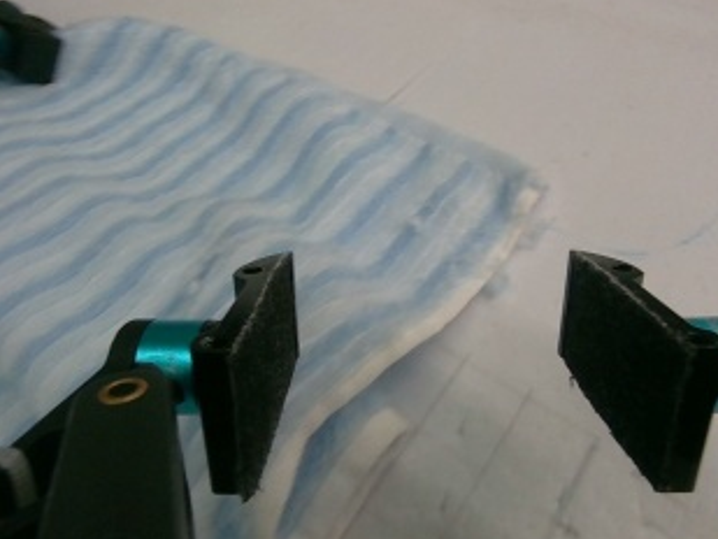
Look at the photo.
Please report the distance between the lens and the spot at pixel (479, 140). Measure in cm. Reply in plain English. In this image, the depth of the spot at pixel (479, 140) is roughly 20.2 centimetres.
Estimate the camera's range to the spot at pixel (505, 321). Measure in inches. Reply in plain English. From where the picture was taken, the spot at pixel (505, 321) is about 5.9 inches away.
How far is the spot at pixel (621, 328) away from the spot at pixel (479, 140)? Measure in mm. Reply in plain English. Measured in 3D, the distance from the spot at pixel (621, 328) to the spot at pixel (479, 140) is 136 millimetres.
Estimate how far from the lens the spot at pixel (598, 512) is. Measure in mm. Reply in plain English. Looking through the camera, the spot at pixel (598, 512) is about 117 millimetres away.
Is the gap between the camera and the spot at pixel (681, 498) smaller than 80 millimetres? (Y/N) N
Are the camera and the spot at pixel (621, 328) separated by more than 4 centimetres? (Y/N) Y
